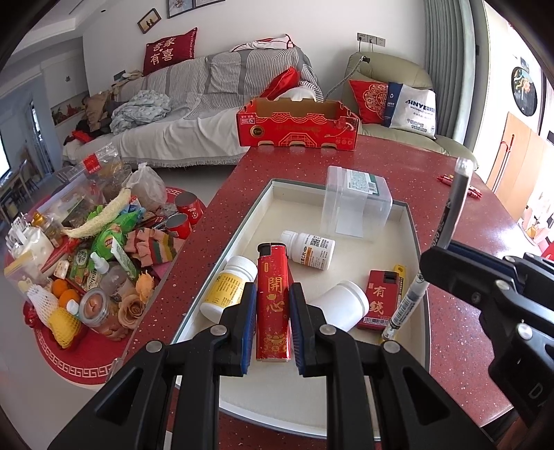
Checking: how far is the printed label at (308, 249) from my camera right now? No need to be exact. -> around 21 centimetres
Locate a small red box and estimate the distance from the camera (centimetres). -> (379, 299), 18 centimetres
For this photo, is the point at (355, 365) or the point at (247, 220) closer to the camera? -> the point at (355, 365)
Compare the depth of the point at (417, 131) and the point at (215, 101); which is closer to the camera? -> the point at (417, 131)
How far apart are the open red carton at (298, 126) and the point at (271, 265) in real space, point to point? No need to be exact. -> around 42 centimetres
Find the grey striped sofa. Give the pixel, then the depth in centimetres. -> (215, 79), 137 centimetres
